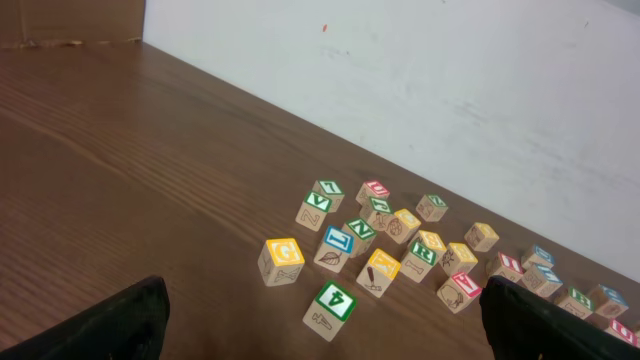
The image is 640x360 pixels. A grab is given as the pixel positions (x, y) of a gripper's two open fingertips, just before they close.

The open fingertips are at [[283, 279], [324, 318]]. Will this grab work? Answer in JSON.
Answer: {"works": false, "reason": "finger_hits_object"}

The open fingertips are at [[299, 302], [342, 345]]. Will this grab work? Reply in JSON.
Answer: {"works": true}

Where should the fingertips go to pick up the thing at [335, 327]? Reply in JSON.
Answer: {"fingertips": [[303, 296], [351, 334]]}

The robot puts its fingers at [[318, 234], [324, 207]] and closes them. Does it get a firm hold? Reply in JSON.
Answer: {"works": false, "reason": "blocked"}

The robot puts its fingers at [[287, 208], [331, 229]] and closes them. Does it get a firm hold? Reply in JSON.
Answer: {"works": true}

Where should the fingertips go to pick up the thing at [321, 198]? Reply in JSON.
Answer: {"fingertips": [[292, 206], [330, 225]]}

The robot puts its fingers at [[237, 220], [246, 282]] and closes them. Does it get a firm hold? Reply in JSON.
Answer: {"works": false, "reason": "misses"}

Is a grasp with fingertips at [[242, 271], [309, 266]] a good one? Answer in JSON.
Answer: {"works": true}

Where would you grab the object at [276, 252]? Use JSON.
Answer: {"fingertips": [[268, 238], [288, 304]]}

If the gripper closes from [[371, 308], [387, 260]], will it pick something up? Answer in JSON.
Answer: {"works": true}

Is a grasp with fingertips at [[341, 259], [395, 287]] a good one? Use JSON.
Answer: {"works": false, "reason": "blocked"}

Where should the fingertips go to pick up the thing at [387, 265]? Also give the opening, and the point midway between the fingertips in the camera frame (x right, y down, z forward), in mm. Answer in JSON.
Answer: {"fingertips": [[353, 263], [395, 293]], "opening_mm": 52, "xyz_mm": [54, 103, 340]}

